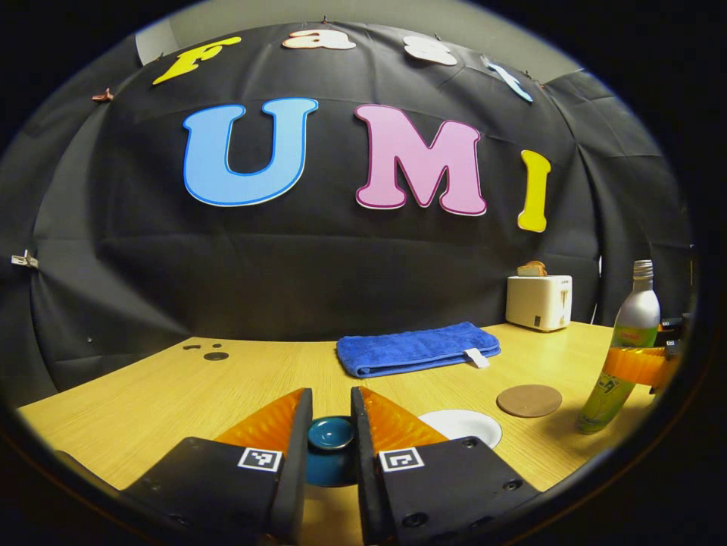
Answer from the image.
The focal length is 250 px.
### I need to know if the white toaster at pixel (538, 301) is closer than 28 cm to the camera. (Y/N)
N

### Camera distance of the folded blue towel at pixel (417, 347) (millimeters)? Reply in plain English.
In camera coordinates, the folded blue towel at pixel (417, 347) has a depth of 443 mm.

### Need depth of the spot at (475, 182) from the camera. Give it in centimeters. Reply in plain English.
The spot at (475, 182) has a depth from the camera of 55.3 cm.

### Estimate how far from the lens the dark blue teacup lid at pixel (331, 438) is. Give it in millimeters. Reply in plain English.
The depth of the dark blue teacup lid at pixel (331, 438) is 92 mm.

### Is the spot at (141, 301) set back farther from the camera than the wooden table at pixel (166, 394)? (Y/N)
Y

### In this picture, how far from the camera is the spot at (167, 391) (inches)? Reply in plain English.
The range from the camera to the spot at (167, 391) is 8.6 in.

